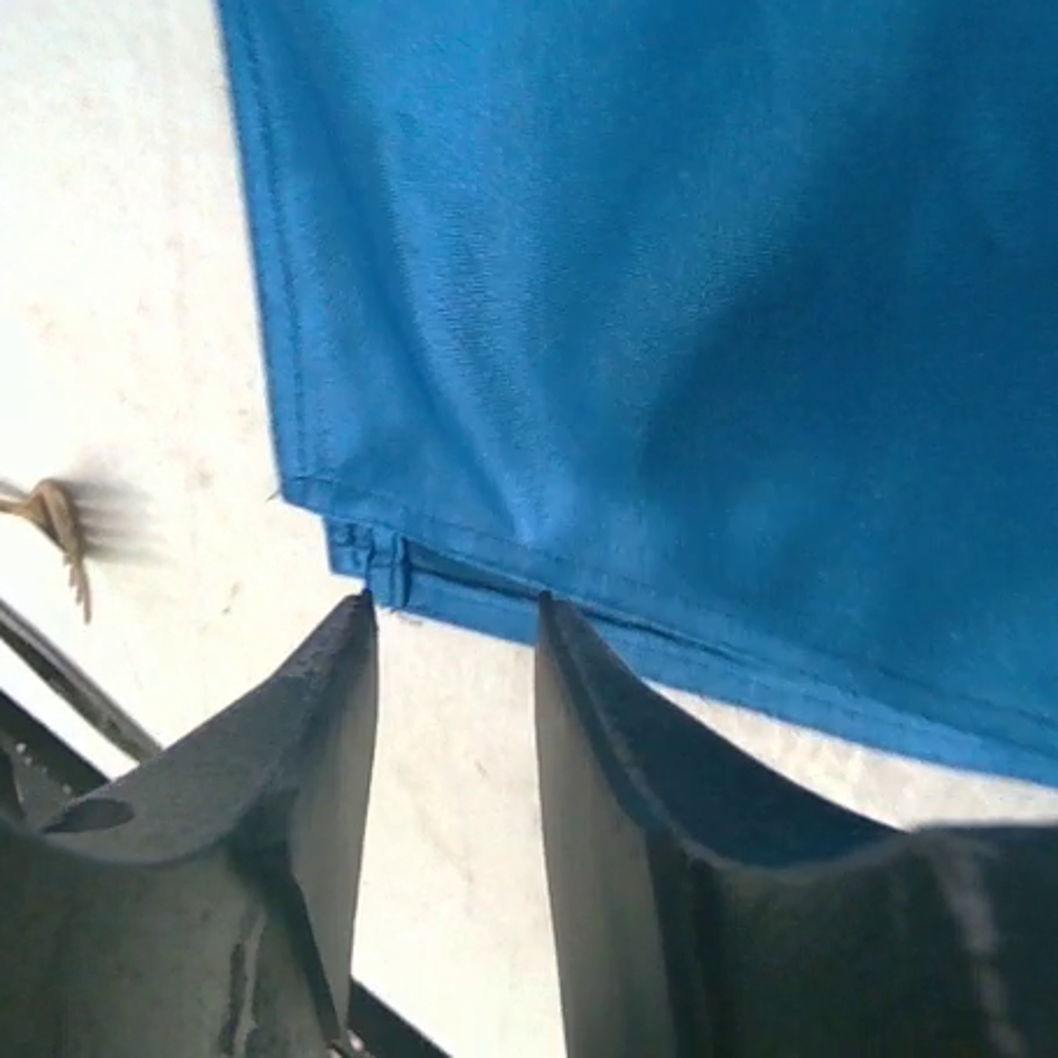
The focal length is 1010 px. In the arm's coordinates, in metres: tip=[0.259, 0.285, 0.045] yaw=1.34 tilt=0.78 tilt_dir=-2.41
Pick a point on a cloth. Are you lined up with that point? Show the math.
Cloth: at (849, 280)
Going straight down, the gripper lands at: (559, 541)
Offset right in the picture ~ 0.040 m
Offset up in the picture ~ 0.052 m
Picture right, in the arm's axes = (cos(yaw), sin(yaw)) = (cos(1.34), sin(1.34)) = (0.229, 0.973)
Picture up, in the arm's axes = (-sin(yaw), cos(yaw)) = (-0.973, 0.229)
Move = offset right * picture right + offset up * picture up = 0.040 * (0.229, 0.973) + 0.052 * (-0.973, 0.229) = (-0.041, 0.051) m
Target = tip + move = (0.259, 0.285) + (-0.041, 0.051) = (0.218, 0.336) m
Distance to move = sqrt((-0.041)**2 + 0.051**2) = 0.065 m
Lined up (within 0.02 m)? 0.065 >= 0.02, so no
